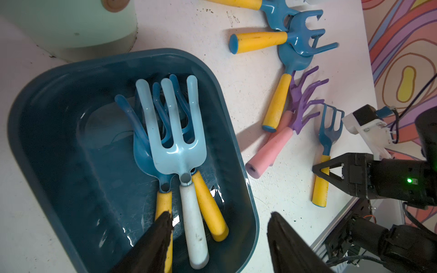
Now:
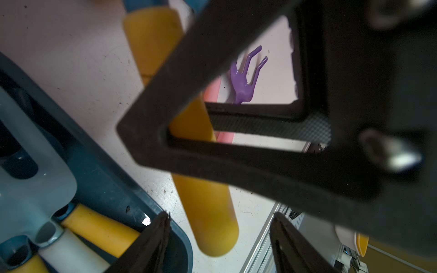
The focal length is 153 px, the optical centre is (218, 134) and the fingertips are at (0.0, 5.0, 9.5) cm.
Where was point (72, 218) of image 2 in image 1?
[195, 176]
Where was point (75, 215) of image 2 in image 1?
[196, 175]
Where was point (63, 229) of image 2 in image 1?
[192, 181]
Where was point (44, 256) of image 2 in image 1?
[181, 191]
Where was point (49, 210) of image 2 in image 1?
[189, 166]
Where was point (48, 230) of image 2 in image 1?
[187, 177]
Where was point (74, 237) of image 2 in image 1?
[194, 188]
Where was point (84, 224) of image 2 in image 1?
[198, 183]
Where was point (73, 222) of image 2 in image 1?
[195, 179]
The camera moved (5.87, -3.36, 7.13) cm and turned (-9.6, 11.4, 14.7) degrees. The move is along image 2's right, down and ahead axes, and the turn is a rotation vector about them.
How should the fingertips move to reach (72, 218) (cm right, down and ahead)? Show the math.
Match in image 1: (195, 176)
Lens distortion: small
Without the rotation = (195, 176) rotated by (9.6, -11.4, -14.7) degrees = (173, 159)
Shift in x = 173 - 72 = 101 px
Pixels from centre = 173 - 218 = -45 px
Depth = (focal length * move right - pixels from centre * move ahead) / shift = (153 * 5.87 - (-45) * 7.13) / 101 = (898.11 - (-320.85)) / 101 = 1218.96 / 101 = 12.1 cm
Right of the camera ≈ -11.6 cm
Down from the camera ≈ 6.3 cm
From the fingertips = (right, down, depth) - fingertips = (-11.6, 6.3, 12.1) - (0.0, 5.0, 9.5) = (-11.6, 1.3, 2.6) cm
Between the fingers? no
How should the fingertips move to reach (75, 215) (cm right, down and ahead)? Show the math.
Match in image 1: (196, 175)
Lens distortion: small
Without the rotation = (196, 175) rotated by (9.6, -11.4, -14.7) degrees = (173, 158)
Shift in x = 173 - 75 = 98 px
Pixels from centre = 173 - 218 = -45 px
Depth = (focal length * move right - pixels from centre * move ahead) / shift = (153 * 5.87 - (-45) * 7.13) / 98 = (898.11 - (-320.85)) / 98 = 1218.96 / 98 = 12.4 cm
Right of the camera ≈ -11.7 cm
Down from the camera ≈ 6.2 cm
From the fingertips = (right, down, depth) - fingertips = (-11.7, 6.2, 12.4) - (0.0, 5.0, 9.5) = (-11.7, 1.2, 2.9) cm
Between the fingers? no
